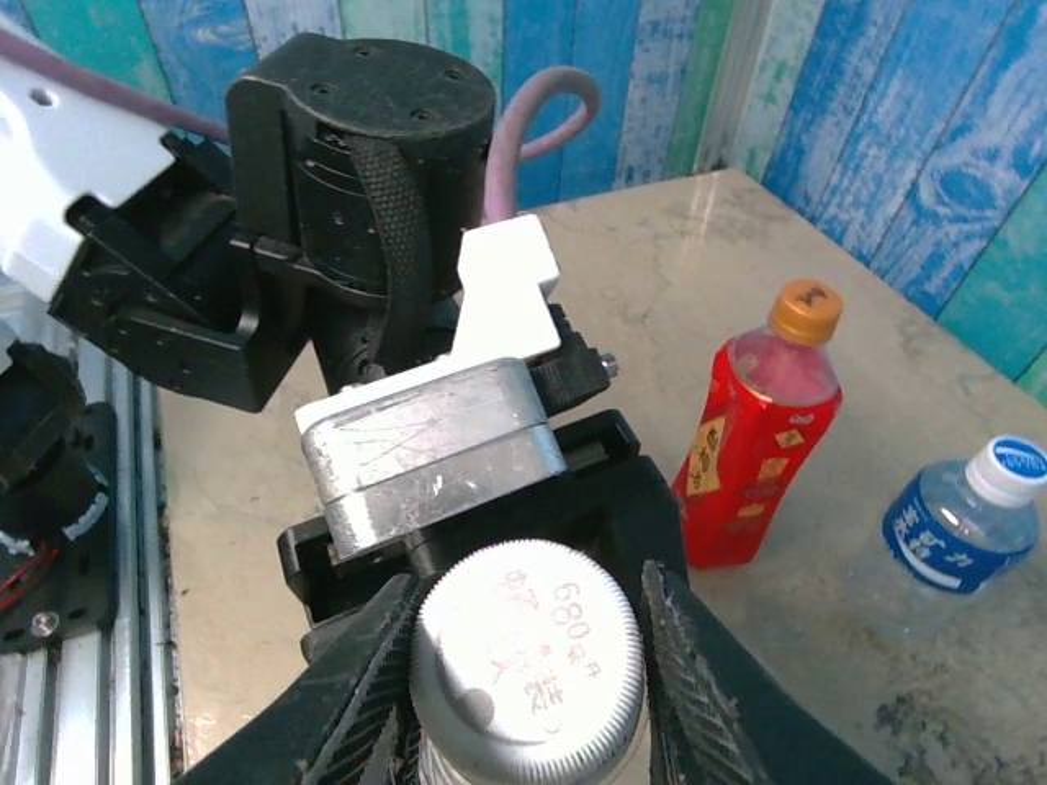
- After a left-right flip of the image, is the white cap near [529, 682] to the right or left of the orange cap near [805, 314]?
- right
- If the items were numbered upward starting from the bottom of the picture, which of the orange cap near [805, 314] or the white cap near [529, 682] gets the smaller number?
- the white cap
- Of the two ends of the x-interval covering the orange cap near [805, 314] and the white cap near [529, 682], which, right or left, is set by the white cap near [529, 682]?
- left
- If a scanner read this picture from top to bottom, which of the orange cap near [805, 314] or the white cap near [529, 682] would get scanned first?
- the orange cap
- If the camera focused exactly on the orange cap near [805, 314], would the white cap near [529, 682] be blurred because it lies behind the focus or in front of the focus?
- in front of the focus
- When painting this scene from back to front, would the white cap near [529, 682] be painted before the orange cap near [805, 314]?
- no
